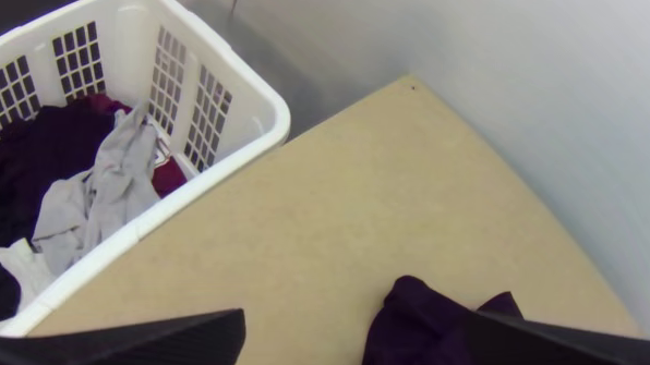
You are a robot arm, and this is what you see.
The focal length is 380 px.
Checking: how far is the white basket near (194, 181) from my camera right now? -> about 0.348 meters
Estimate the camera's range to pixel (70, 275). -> about 0.259 meters
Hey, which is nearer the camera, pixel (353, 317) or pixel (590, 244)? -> pixel (353, 317)
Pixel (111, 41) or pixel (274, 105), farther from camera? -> pixel (111, 41)
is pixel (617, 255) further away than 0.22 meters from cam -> yes
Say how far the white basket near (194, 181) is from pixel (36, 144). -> about 0.346 meters
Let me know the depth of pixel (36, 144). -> about 0.456 meters
